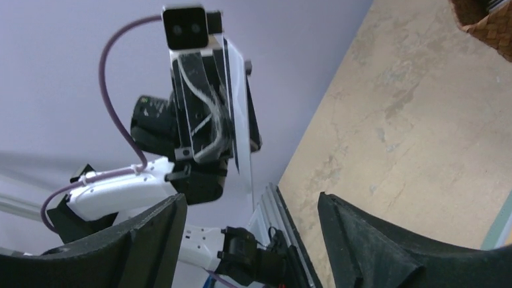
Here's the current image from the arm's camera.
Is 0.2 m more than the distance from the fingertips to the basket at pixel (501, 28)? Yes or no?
no

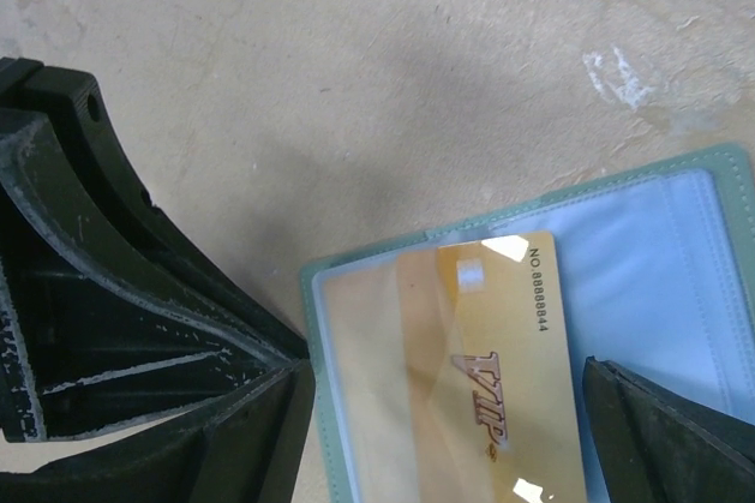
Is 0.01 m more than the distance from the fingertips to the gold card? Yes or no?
no

